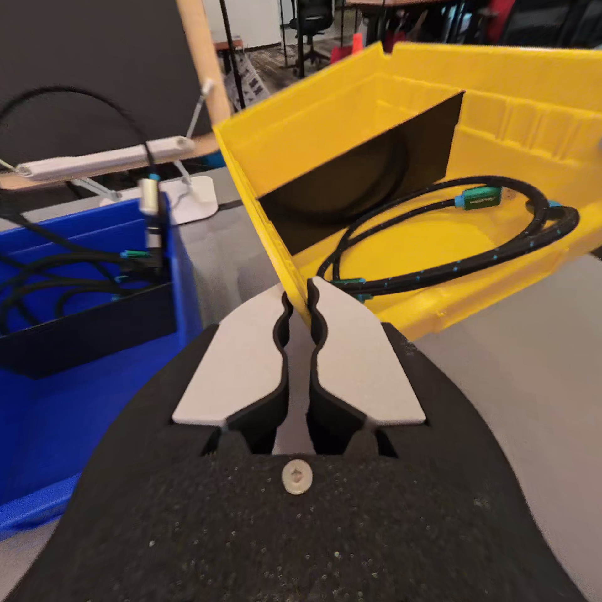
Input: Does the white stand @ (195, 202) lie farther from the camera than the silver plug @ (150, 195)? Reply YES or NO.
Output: YES
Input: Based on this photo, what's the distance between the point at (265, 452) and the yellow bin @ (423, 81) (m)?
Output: 0.378 metres
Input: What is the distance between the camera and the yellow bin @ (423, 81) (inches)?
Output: 9.6 inches
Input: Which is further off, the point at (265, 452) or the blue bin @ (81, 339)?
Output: the blue bin @ (81, 339)
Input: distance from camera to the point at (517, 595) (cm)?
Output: 3.6 centimetres
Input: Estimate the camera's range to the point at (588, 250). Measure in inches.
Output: 6.2 inches
